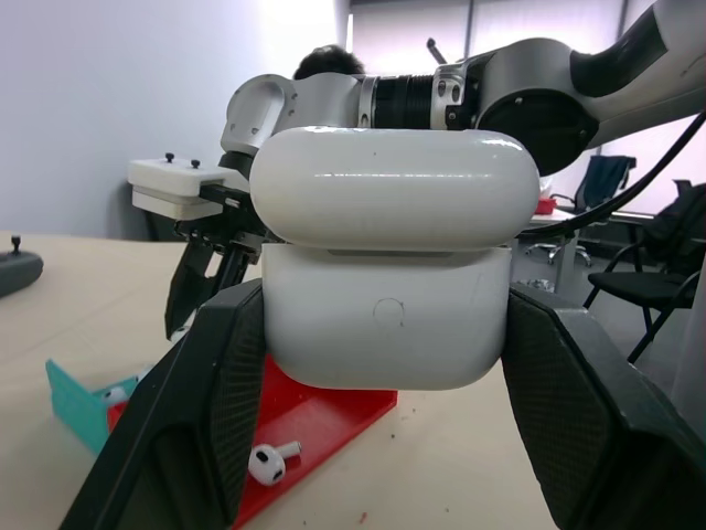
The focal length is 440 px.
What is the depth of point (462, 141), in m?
0.078
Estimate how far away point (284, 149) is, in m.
0.079
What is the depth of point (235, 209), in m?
0.246
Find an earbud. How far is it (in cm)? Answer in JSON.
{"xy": [266, 466], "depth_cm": 19.5}
